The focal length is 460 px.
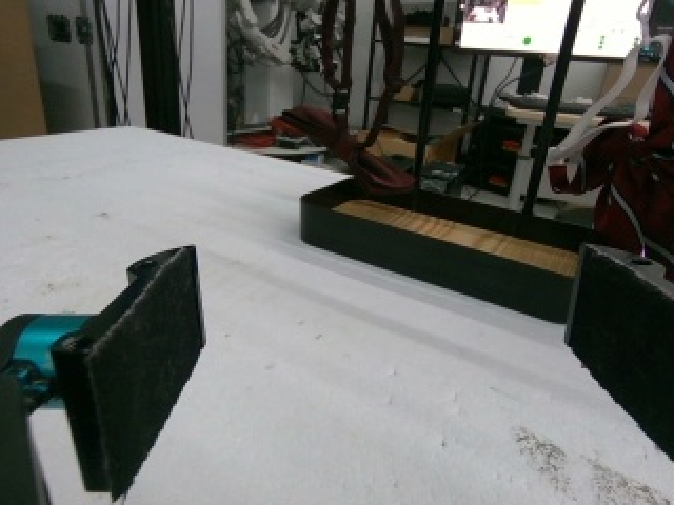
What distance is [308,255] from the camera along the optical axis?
12.32 inches

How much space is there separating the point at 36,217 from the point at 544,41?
1652mm

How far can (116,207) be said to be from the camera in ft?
1.21

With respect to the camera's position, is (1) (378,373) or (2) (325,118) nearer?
(1) (378,373)

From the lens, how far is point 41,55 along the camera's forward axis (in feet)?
6.55

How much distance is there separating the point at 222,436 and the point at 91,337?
0.394ft

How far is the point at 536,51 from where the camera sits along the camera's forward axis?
1548 mm

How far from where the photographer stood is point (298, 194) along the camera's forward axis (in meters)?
0.43

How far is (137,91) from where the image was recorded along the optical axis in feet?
4.71

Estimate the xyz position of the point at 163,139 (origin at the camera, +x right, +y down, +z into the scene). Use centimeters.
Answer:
(-23.4, -15.2, 61.5)

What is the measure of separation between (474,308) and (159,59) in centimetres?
135.7

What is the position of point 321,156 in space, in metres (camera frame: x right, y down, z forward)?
(-0.099, -0.603, 2.887)

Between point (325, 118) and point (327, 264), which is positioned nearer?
point (327, 264)

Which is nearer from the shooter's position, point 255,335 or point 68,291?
point 255,335

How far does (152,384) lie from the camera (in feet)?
0.24

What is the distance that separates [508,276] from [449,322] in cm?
4.6

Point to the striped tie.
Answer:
(666, 190)

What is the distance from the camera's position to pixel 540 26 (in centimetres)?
151.4
